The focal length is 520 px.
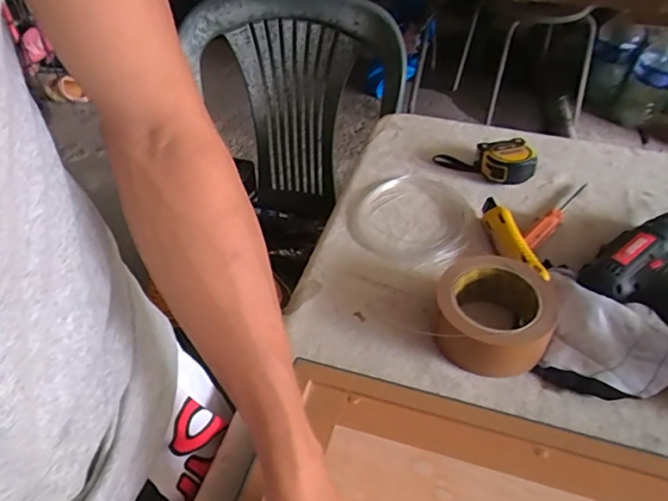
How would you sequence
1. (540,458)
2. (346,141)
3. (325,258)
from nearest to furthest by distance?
1. (540,458)
2. (325,258)
3. (346,141)

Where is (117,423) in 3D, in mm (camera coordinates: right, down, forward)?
(-137, 109, 330)

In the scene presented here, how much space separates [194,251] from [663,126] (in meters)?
2.555

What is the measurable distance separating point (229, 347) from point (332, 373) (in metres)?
0.169

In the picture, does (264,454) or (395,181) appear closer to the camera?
(264,454)

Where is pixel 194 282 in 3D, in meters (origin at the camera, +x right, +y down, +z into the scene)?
(-0.082, 0.019, 0.308)

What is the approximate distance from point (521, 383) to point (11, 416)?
400 mm

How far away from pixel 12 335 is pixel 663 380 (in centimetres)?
50.0

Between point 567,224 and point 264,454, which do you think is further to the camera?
point 567,224

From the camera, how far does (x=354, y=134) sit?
2353mm

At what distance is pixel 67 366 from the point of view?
289 millimetres

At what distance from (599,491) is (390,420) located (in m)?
0.162

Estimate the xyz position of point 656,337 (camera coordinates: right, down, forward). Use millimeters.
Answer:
(299, 80, 486)

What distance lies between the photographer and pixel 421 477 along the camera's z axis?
1.289ft

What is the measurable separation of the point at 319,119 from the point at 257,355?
92.2 centimetres

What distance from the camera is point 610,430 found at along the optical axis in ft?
1.428

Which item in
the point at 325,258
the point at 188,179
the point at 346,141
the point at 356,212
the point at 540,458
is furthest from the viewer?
the point at 346,141

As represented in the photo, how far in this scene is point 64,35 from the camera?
249 mm

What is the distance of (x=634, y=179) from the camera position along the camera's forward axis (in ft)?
2.349

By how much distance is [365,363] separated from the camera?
0.489 metres

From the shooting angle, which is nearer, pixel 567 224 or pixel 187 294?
pixel 187 294

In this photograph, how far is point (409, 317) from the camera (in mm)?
530

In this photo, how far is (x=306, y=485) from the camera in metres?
0.302
